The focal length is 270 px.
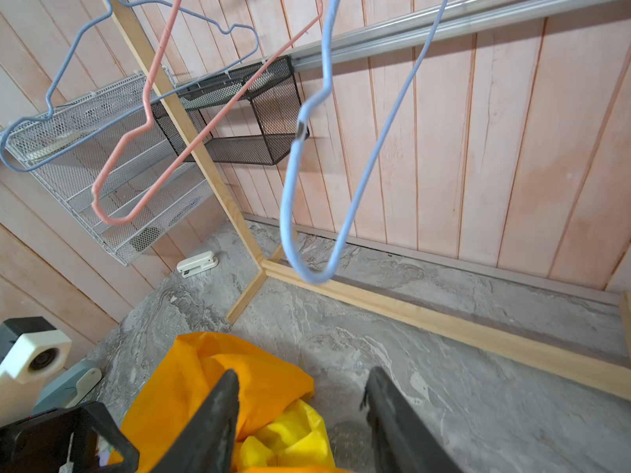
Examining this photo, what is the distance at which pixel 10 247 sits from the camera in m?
0.529

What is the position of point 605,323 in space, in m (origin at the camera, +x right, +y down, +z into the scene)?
(0.402, 0.113, 0.387)

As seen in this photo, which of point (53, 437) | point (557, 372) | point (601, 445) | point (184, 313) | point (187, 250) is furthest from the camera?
point (187, 250)

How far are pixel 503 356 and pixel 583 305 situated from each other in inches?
5.81

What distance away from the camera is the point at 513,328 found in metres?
0.412

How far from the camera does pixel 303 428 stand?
0.297 meters

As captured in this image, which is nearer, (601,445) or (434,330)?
(601,445)

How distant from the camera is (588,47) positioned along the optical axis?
29.6cm

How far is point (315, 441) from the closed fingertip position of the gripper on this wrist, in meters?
0.224

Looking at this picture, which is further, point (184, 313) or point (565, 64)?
point (184, 313)

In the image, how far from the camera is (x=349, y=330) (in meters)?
0.481

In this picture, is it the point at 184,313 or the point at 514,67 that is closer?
the point at 514,67

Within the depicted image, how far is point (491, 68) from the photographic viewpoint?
0.344 meters

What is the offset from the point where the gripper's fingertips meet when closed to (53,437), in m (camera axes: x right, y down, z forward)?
(-0.232, 0.119, 0.133)

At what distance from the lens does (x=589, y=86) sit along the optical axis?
0.312 meters

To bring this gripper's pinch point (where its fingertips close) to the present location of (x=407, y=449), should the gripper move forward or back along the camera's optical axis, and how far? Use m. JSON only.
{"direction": "back", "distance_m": 0.031}

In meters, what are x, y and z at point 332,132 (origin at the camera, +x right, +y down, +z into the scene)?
(0.033, -0.195, 0.528)

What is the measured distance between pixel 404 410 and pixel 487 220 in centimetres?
48.3

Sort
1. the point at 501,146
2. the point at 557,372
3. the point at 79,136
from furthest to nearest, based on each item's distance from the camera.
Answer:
the point at 79,136, the point at 501,146, the point at 557,372

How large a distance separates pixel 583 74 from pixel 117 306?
3.303 feet

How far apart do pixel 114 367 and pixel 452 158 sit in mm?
784

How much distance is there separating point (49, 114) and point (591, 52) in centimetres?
81.5

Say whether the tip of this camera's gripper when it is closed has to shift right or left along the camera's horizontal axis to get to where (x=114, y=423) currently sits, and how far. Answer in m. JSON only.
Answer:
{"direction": "left", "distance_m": 0.197}

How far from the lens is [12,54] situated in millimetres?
484

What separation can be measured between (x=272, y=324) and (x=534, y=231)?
481mm

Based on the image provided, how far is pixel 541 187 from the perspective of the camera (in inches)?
15.53

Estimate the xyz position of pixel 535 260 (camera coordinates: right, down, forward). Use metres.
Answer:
(0.367, 0.037, 0.458)
